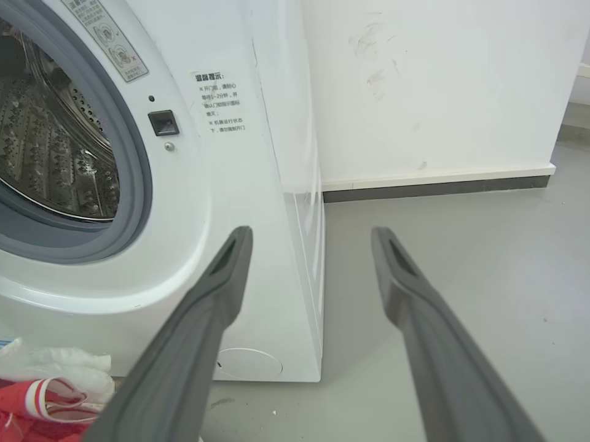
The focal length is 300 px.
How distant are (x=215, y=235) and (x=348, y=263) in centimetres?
50.1

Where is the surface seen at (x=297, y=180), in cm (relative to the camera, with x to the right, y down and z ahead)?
(0.3, -5.2, 37.8)

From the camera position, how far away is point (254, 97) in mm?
237

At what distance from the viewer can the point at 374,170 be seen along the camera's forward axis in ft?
3.001

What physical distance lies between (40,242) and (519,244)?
95.1 centimetres

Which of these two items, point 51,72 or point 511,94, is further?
point 511,94

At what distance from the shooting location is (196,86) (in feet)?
0.773

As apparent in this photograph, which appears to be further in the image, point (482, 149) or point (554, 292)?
point (482, 149)

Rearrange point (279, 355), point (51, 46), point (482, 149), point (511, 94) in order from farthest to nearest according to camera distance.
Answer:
1. point (482, 149)
2. point (511, 94)
3. point (279, 355)
4. point (51, 46)

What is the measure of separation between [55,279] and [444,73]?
90.0 cm

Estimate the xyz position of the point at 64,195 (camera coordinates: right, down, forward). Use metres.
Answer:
(-0.466, -0.052, 0.617)

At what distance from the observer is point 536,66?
2.266 feet

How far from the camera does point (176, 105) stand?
0.266m

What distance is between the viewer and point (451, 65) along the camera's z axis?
71.9 centimetres

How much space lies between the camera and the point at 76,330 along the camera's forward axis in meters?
0.477

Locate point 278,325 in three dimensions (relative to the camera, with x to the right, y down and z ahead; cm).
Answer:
(-2.4, 14.4, 41.7)

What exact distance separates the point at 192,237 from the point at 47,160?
51.2 centimetres

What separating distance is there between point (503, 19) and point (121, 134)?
0.826m

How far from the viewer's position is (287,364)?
0.483m

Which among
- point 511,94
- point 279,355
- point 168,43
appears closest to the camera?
point 168,43

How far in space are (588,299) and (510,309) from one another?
0.161m

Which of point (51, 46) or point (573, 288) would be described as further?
point (573, 288)

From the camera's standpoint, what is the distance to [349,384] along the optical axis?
0.526 metres
